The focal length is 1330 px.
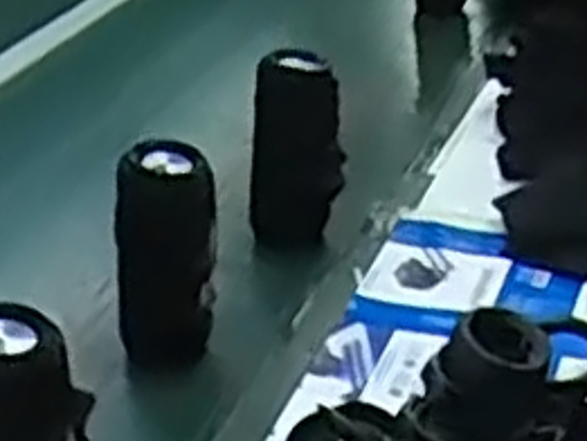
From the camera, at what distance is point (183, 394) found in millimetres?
952

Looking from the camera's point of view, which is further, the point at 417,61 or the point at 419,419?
the point at 417,61

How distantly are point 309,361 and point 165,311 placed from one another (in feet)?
0.373

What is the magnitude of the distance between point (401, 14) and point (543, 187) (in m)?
0.509

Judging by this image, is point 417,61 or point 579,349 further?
point 417,61

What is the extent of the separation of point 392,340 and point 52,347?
299 millimetres

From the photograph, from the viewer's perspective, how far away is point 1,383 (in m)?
0.673

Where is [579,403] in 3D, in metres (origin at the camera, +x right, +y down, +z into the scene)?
(0.172, 0.111, 0.808)

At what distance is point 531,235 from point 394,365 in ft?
0.645

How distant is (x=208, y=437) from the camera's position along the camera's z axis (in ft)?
3.109

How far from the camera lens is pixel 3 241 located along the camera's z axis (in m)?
1.322

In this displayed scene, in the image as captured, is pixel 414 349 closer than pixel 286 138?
Yes

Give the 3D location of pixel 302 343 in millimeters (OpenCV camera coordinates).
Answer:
(6, 86, 932)

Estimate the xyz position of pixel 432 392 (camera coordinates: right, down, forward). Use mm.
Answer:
(83, 103, 796)

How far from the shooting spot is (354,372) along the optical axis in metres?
0.903

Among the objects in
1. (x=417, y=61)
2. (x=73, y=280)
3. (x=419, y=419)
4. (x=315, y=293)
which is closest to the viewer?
(x=419, y=419)

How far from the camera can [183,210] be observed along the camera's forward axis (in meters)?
0.910

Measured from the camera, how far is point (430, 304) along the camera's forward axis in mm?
974

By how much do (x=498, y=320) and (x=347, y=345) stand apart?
0.425 ft

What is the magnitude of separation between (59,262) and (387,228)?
0.295 m

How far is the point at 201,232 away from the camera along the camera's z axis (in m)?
0.923

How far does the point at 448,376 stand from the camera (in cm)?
80.1

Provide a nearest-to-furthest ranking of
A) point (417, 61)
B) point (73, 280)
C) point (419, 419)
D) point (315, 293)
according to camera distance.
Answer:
point (419, 419), point (315, 293), point (73, 280), point (417, 61)
